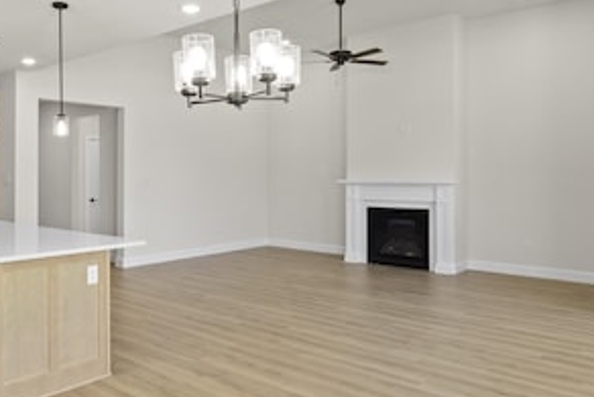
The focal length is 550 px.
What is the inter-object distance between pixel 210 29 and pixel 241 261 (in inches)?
135

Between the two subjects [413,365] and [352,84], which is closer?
[413,365]

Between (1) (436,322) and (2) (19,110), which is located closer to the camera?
(1) (436,322)

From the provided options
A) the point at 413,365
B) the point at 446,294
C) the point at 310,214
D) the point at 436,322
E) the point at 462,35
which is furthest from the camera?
the point at 310,214

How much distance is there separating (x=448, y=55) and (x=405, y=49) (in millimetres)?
623

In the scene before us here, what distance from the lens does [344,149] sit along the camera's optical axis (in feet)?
29.9

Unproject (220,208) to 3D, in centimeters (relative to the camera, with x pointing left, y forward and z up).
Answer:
(132, 915, -16)

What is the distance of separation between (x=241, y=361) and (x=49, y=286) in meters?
1.49

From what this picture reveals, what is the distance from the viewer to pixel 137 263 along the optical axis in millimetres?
7745

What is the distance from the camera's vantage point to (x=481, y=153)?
309 inches

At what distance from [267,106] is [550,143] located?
4567 mm

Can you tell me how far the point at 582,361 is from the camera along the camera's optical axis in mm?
4337

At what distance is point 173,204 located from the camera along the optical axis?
840cm

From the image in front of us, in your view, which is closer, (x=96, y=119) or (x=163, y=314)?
(x=163, y=314)

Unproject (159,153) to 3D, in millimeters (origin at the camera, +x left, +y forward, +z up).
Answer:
(2123, 8184, 689)

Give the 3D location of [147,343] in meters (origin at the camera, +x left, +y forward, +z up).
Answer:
(1.24, 4.43, -1.17)

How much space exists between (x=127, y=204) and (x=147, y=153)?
33.4 inches

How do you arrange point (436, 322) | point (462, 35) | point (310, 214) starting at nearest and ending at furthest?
point (436, 322), point (462, 35), point (310, 214)

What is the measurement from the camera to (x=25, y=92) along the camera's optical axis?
6663 millimetres

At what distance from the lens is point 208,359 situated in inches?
161

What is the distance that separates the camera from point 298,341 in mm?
4601

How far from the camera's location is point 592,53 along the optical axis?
694cm

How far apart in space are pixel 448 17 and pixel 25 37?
5.31 meters
